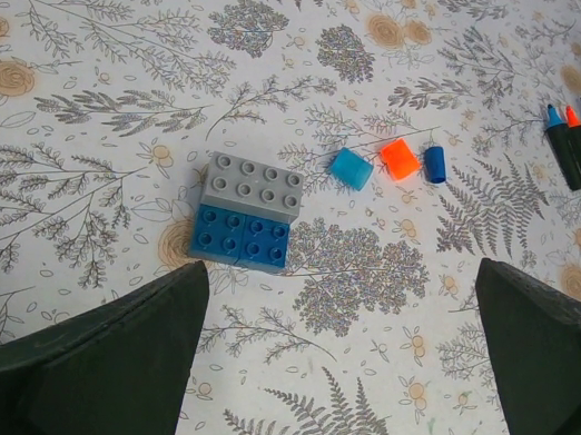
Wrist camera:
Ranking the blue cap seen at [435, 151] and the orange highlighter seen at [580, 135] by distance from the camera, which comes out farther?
the orange highlighter
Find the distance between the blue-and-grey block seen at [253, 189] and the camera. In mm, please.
~315 mm
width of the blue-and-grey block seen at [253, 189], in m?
~0.036 m
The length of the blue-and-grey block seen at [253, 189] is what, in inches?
~2.5 in
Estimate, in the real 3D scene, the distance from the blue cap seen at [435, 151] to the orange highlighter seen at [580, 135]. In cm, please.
~20.0 cm
